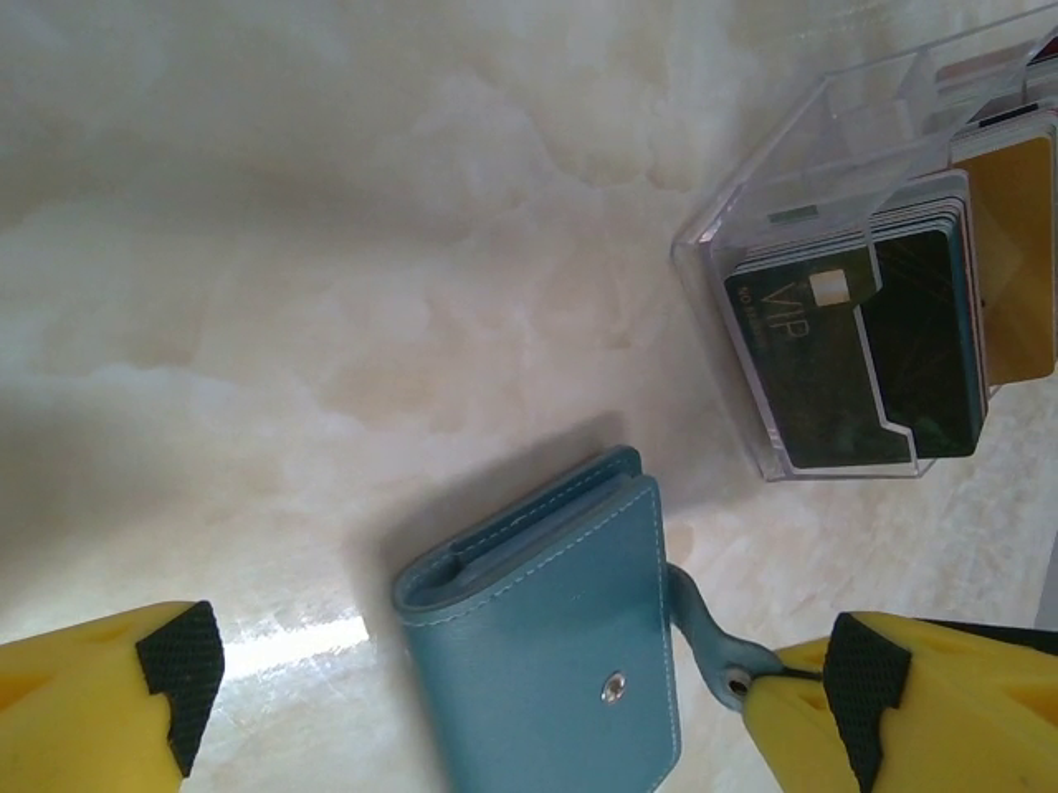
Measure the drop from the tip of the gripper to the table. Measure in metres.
The tips are 0.055 metres up.
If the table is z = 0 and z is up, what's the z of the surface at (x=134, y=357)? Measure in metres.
Its height is 0.000 metres.
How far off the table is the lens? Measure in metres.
The camera is at 0.120 metres.
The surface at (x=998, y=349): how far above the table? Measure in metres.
Its height is 0.056 metres.
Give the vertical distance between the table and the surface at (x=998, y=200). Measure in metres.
Its height is 0.058 metres.
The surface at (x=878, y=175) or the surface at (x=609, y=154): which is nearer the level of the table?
It's the surface at (x=609, y=154).
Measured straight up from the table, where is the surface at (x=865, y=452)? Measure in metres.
Its height is 0.034 metres.
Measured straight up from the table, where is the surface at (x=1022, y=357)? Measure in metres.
It's 0.061 metres up.
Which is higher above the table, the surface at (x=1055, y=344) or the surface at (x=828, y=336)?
The surface at (x=1055, y=344) is higher.
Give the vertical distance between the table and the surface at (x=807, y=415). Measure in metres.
Its height is 0.020 metres.
